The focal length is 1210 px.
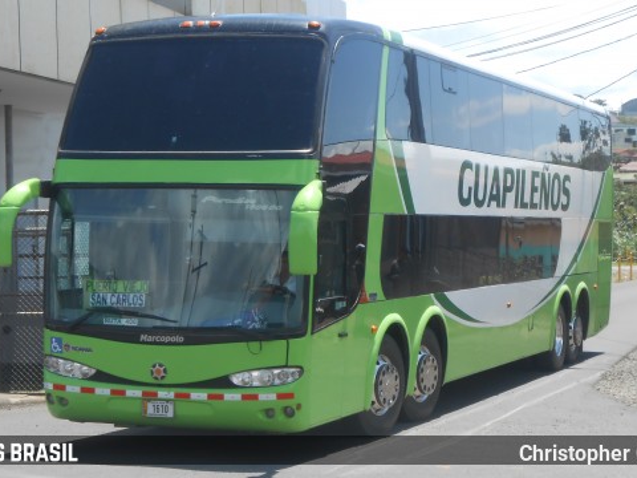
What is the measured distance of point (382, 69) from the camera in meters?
11.9

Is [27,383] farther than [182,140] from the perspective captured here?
Yes

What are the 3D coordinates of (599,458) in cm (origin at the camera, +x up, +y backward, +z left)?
(-196, -1084, -250)

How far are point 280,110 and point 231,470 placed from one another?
9.99 ft

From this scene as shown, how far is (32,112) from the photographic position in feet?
63.5

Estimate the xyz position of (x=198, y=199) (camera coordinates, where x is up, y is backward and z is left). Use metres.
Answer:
(0.33, -10.20, 1.01)

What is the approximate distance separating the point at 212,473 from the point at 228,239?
1911mm

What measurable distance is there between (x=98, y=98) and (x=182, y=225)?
1.52 meters

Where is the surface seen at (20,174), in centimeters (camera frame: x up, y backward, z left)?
(102, -1911, 471)

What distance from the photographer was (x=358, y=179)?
11116 mm

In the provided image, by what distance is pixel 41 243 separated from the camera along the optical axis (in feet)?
53.7

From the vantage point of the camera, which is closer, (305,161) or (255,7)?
(305,161)

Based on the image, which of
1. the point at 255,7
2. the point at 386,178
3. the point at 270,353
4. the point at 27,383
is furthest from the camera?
the point at 255,7

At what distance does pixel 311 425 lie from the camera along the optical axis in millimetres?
10117

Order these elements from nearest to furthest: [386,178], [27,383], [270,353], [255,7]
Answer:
[270,353], [386,178], [27,383], [255,7]

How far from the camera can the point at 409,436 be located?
12006 millimetres

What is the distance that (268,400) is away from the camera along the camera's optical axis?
9.91 metres

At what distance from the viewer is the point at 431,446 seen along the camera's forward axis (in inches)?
444

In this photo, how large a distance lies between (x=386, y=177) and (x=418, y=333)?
70.2 inches

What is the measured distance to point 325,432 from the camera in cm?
1223

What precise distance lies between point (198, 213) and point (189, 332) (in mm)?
1009

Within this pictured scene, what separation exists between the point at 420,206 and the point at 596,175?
8.45 m

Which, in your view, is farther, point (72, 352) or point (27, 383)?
point (27, 383)
